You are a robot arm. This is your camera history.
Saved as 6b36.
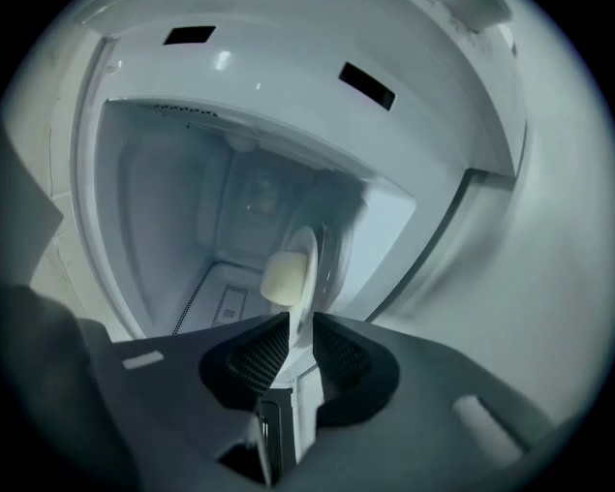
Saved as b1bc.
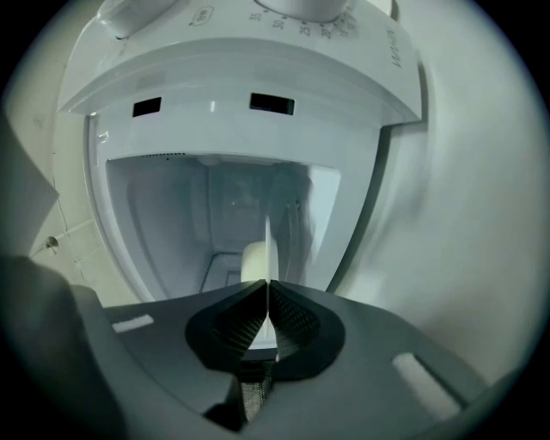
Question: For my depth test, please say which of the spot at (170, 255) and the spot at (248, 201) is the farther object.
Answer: the spot at (248, 201)

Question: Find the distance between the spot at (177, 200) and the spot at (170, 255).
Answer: 10.2 cm

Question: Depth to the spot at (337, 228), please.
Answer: 10.0 cm

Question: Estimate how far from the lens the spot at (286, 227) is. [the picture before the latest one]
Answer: 35.2 cm

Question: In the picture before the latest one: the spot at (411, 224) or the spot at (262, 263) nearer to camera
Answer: the spot at (411, 224)

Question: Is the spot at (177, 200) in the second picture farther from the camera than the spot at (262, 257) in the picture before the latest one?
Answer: no

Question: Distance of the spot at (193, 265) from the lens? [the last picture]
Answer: 26.3 cm

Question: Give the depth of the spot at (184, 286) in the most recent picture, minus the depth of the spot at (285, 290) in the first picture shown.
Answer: 6.0 cm

